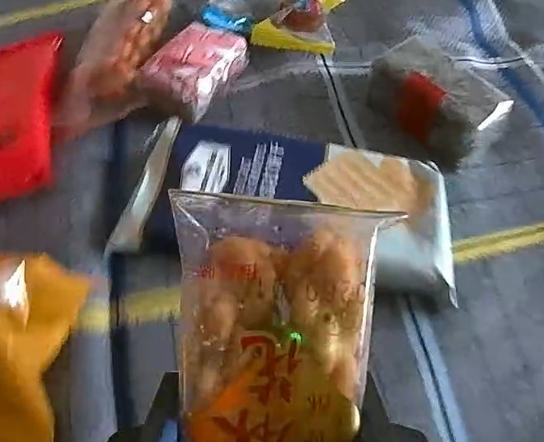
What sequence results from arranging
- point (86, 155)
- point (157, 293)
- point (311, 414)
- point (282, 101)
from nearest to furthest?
point (311, 414)
point (157, 293)
point (86, 155)
point (282, 101)

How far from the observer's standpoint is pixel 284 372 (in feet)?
0.31

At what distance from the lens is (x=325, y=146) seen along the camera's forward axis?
0.20 m

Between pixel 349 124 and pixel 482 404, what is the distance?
5.24 inches

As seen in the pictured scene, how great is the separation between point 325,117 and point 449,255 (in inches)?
3.51

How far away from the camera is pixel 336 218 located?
10.2 cm

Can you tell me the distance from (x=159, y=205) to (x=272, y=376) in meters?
0.10

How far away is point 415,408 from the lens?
15.5 cm

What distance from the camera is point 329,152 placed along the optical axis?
19.5cm

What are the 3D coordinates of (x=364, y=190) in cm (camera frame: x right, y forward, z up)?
(3.4, 18.5, 1.1)

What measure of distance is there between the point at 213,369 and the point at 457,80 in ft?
0.58

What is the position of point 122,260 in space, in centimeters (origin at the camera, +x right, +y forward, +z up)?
(-5.5, 18.2, -1.4)

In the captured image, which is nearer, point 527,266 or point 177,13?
point 527,266

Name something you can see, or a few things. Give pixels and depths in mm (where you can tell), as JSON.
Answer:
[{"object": "red band", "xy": [430, 101]}, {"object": "pink packet", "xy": [193, 69], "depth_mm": 213}, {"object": "navy cracker pack", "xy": [238, 176], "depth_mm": 187}, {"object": "peanut bag", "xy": [115, 53], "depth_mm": 221}]

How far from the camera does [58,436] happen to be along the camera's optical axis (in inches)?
5.63

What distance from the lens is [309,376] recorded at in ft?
0.30

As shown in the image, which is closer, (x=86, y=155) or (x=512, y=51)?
(x=86, y=155)

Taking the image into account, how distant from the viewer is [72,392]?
15.2 cm
